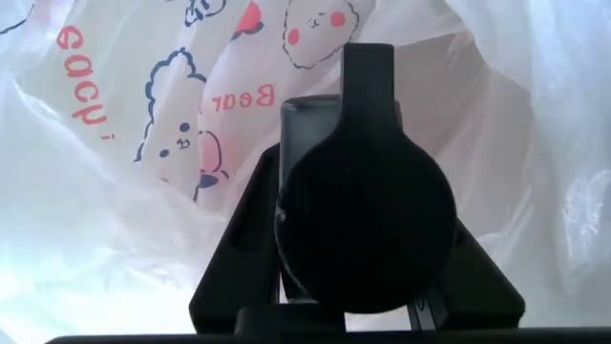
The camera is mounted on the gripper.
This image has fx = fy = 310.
### Pixel (376, 205) and pixel (328, 124): which of them is farther from the lens? Tell me briefly.
Pixel (328, 124) is the more distant one.

### So is pixel (387, 130) further from the camera than 41 millimetres, would you say? Answer yes or no.
yes

### Can you tell how much farther the camera is from pixel (45, 21) than from pixel (339, 146)? Tell me briefly.
My estimate is 62 millimetres.

### depth of pixel (115, 242)
Tell me briefly.
Depth: 161 millimetres.

### How far does pixel (52, 216) sit from pixel (328, 124)? Tell me briefly.
Estimated: 135 millimetres.

### What's the 3D distance pixel (115, 242) to pixel (45, 21)? Tell me briefly.
Estimated: 105 millimetres.

### Camera distance of pixel (52, 216)? Tell me briefly.
Somewhere near 140 millimetres.

